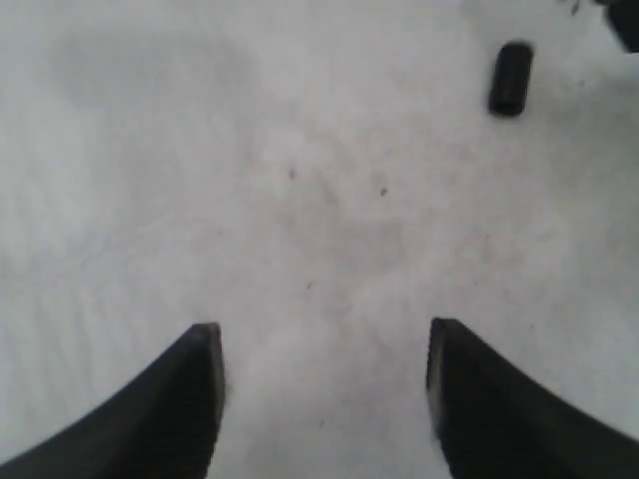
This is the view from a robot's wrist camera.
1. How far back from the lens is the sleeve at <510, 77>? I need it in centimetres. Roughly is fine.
29
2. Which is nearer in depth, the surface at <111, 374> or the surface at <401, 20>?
surface at <111, 374>
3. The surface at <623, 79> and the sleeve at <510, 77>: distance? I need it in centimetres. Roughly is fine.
11
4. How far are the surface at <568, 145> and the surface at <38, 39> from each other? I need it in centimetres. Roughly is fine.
30
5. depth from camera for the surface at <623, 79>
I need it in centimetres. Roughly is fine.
33
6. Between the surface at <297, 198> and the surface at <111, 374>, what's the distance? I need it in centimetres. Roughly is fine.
12
